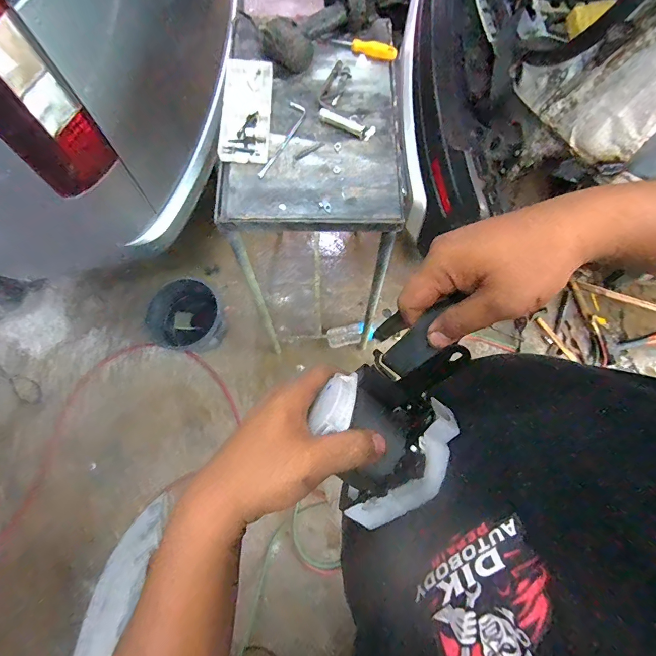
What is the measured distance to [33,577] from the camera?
1.279m

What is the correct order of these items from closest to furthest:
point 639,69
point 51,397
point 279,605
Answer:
1. point 639,69
2. point 279,605
3. point 51,397

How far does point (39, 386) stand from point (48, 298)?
0.348m

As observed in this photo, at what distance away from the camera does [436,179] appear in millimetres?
1230

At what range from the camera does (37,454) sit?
4.580 feet

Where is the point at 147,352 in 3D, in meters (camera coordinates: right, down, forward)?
(-0.708, 0.098, 1.454)

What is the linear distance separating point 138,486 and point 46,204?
1.006m

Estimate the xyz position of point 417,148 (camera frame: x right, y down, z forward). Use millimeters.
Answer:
(303, -607, 1256)

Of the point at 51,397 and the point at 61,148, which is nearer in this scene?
the point at 61,148

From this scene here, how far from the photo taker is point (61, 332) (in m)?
1.531

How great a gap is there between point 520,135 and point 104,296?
1.527 m

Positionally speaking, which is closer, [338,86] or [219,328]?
[338,86]

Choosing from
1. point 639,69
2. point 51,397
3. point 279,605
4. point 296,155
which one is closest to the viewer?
point 296,155

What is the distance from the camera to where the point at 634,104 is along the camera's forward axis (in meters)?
0.780

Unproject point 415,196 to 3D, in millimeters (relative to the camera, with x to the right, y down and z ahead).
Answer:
(309, -466, 1312)

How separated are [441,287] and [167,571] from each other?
26.9 centimetres

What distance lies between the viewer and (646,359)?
1.516 metres

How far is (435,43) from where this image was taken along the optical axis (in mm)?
1136

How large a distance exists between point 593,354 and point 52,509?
214.9 cm

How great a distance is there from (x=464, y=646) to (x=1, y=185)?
1.542 m

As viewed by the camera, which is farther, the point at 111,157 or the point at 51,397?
the point at 51,397

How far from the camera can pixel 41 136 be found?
73.9cm

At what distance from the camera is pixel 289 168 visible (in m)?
0.667
